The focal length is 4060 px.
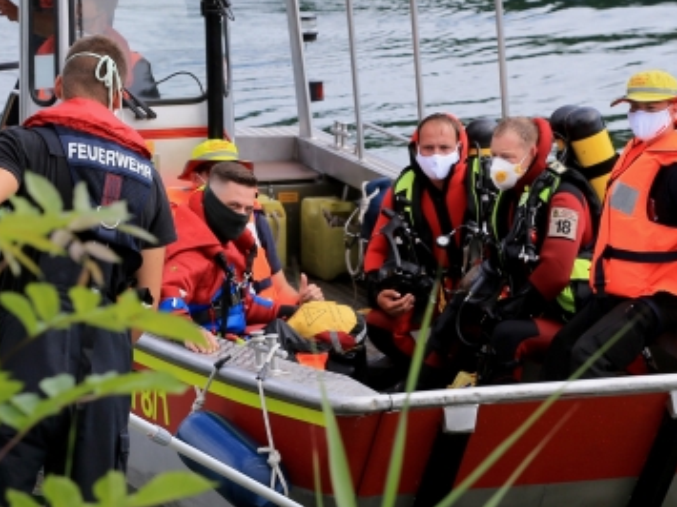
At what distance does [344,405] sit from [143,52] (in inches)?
227

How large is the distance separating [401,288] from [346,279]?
3.12 m

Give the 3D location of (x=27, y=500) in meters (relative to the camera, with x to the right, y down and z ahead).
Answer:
(-0.35, 0.28, 4.61)

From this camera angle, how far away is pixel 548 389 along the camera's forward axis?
38.2 ft

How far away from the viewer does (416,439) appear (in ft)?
39.2

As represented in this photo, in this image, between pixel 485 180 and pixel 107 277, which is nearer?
pixel 107 277

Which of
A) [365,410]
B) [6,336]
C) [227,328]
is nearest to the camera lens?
[6,336]

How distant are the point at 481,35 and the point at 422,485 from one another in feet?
70.4

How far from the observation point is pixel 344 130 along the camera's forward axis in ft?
60.7

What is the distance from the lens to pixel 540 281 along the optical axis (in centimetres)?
1356

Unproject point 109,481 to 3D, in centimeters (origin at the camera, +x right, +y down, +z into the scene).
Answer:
(-26, 26, 469)

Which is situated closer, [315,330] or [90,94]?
[90,94]

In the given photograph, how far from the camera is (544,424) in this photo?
12.3m

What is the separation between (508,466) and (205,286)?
1557mm

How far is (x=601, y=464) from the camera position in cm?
1257

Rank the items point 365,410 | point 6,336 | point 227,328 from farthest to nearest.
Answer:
point 227,328 > point 365,410 > point 6,336

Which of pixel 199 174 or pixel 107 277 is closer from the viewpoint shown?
pixel 107 277

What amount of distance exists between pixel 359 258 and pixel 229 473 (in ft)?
15.8

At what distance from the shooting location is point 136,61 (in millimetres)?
16268

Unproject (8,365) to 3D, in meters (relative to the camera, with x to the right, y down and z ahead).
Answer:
(-0.77, 0.26, 9.42)

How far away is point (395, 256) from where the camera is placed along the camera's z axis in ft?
47.2

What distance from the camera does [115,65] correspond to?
33.4 feet

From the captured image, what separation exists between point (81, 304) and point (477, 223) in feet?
31.1
